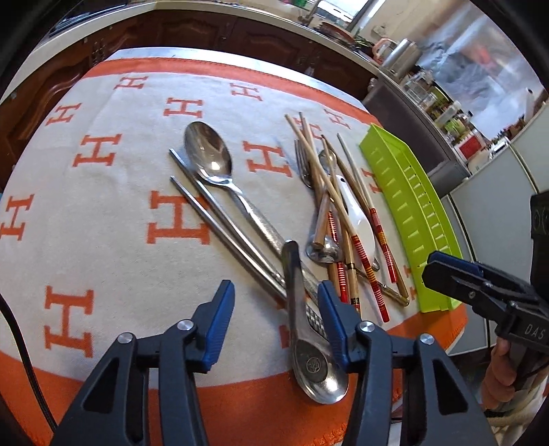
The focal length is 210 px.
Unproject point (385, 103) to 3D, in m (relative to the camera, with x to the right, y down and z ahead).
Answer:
(0.534, -0.615, 0.759)

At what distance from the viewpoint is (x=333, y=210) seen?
0.659ft

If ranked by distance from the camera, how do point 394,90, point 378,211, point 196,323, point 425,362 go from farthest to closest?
point 394,90 → point 378,211 → point 196,323 → point 425,362

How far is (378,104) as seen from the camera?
2.625ft

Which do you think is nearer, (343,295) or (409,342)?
(409,342)

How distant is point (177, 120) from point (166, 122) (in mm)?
13

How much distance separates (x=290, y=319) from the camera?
0.410ft

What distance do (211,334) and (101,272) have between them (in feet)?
0.31

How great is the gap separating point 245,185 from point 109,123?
170 mm

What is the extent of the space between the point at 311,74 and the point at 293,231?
38.11 inches

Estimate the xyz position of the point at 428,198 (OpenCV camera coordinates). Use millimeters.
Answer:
(273, -60, 293)

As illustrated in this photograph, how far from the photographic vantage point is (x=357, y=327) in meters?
0.07

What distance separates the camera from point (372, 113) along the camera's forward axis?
0.84m

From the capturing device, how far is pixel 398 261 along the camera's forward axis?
8.82 inches

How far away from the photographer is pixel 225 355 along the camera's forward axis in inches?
4.56

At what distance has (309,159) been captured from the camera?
225 mm

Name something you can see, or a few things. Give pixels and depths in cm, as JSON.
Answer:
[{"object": "short steel spoon", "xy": [305, 329], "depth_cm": 12.8}, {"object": "orange-and-white cloth", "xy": [103, 212], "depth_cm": 12.0}]

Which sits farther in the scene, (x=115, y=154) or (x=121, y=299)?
(x=115, y=154)
